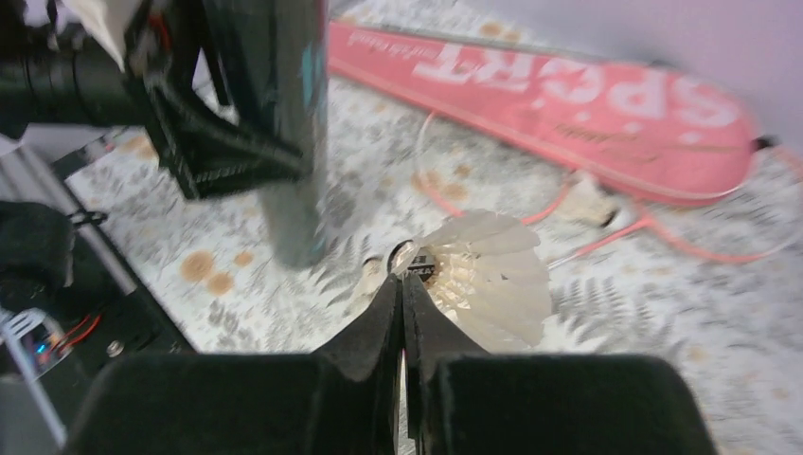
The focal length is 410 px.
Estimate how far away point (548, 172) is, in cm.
54.7
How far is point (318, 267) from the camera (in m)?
0.49
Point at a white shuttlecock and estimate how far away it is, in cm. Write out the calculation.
Location: (589, 206)
Endpoints: (568, 192), (616, 213)
Apparent span = √((616 - 568)² + (213 - 192)²) = 52 px
Real span ≈ 6.5 cm
Distance = focal length × real span / apparent span = 410 × 6.5 / 52 = 51.2 cm
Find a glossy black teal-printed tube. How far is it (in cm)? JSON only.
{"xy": [269, 32], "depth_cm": 21.4}
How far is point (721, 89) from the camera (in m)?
0.58
